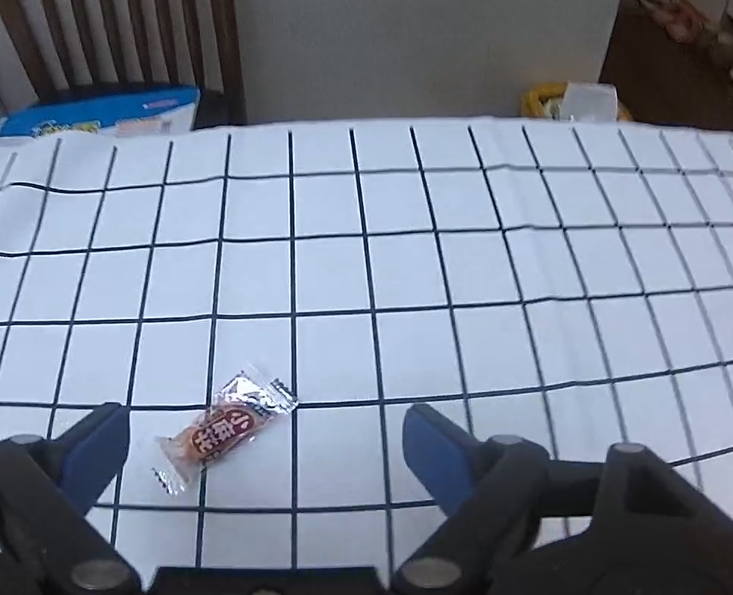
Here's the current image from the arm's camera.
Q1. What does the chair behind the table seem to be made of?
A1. It seems to be made of dark wood.

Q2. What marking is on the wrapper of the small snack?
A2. White characters on a dark red patch

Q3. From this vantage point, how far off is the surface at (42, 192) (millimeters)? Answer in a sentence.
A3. The image puts the surface at (42, 192) at a depth of 293 millimeters.

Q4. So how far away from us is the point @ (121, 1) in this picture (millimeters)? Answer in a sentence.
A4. The estimated depth of the point @ (121, 1) from the camera is 780 millimeters.

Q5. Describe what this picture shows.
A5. A small wrapped snack lies on a table covered with a cloth, between the dark jaws of a gripper, with a chair and a blue bag behind the table.

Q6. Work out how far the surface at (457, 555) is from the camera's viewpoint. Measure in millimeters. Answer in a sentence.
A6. The surface at (457, 555) has a depth from the camera of 65 millimeters.

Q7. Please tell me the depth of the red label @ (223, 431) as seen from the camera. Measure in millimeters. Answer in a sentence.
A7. The distance between the lens and the red label @ (223, 431) is 225 millimeters.

